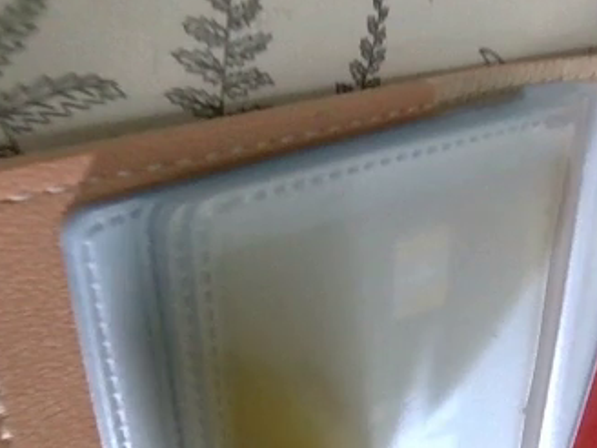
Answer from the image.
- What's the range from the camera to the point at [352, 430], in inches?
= 3.8
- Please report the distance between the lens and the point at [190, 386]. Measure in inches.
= 3.1
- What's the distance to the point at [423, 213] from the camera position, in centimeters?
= 9.1
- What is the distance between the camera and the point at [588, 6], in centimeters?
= 10.2
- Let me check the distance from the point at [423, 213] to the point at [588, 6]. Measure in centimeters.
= 4.2
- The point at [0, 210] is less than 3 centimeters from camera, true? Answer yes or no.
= No
